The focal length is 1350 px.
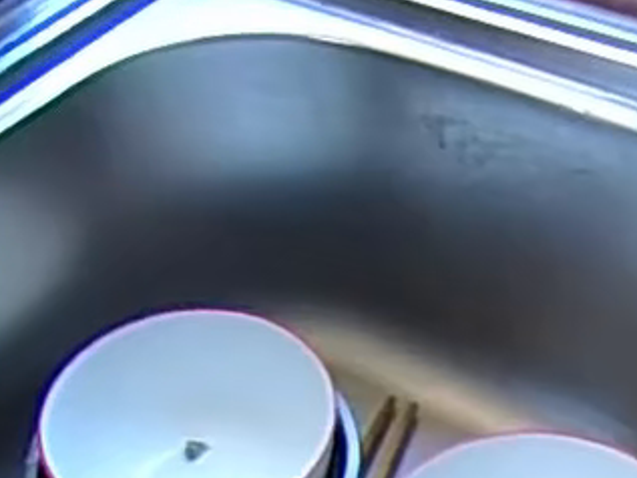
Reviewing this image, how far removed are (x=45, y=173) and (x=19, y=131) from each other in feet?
0.09

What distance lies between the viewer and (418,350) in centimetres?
69.0

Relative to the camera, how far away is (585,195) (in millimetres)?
579

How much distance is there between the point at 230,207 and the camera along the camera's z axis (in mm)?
670

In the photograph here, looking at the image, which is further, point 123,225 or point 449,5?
point 123,225

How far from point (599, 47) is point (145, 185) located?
0.730 ft

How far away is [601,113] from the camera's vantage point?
55.4 centimetres

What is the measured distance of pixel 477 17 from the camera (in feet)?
1.94

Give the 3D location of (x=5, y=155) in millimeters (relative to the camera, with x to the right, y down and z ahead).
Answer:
(-140, -37, 591)

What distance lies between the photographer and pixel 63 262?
0.64 meters

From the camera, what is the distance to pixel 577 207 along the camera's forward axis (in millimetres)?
585

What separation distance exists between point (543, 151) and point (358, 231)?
12.1cm

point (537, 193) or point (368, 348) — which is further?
point (368, 348)

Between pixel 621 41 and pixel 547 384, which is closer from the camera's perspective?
pixel 621 41

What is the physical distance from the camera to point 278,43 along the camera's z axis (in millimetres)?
609

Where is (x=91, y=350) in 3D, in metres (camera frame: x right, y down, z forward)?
(-0.103, 0.051, 0.605)

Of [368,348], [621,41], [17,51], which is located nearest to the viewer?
[621,41]

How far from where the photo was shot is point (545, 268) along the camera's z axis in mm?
613

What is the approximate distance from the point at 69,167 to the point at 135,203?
0.04 metres

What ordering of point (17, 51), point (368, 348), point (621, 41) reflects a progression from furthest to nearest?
point (368, 348) → point (17, 51) → point (621, 41)

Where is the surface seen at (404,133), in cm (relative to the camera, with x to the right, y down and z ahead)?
(3.9, -4.8, 61.9)

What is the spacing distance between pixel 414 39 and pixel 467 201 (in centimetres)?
8.0

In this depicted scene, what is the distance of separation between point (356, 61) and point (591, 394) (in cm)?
18.7
